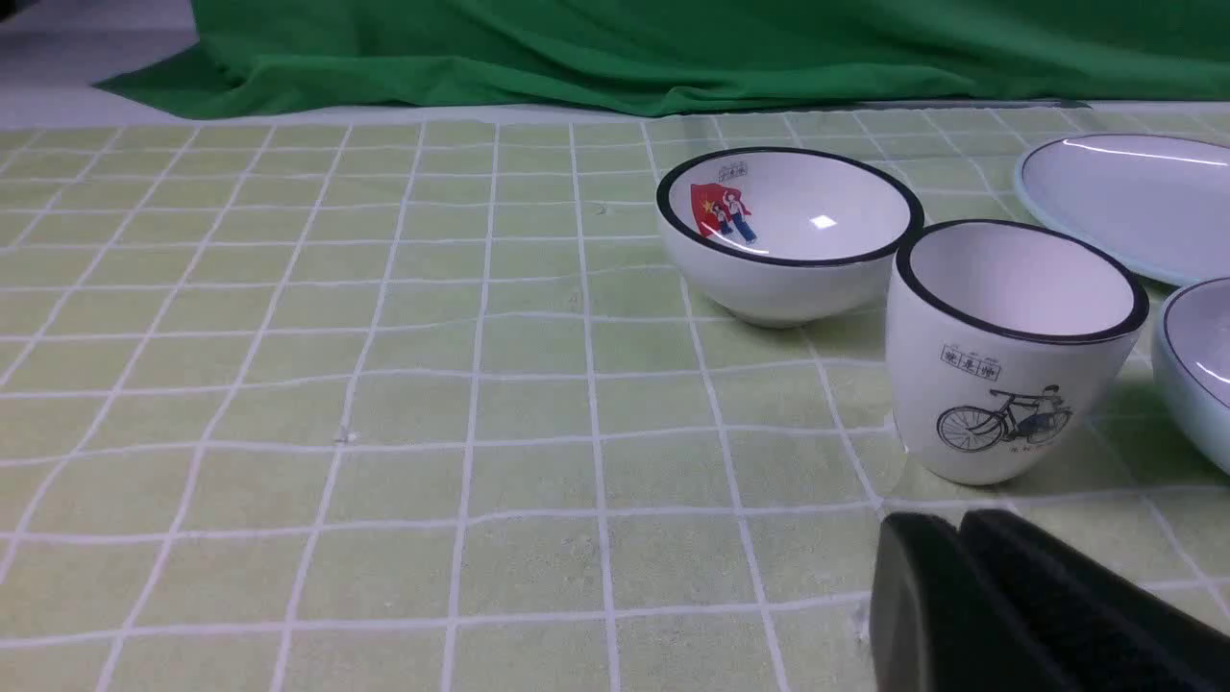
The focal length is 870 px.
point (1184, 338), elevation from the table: 2.7 cm
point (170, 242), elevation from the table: 0.0 cm
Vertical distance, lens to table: 21.8 cm
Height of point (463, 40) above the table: 3.5 cm
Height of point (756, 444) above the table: 0.0 cm
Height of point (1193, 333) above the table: 2.7 cm
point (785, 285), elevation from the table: 4.0 cm
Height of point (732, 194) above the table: 3.1 cm
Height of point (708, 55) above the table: 2.7 cm
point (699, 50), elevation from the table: 3.0 cm
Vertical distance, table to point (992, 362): 6.5 cm
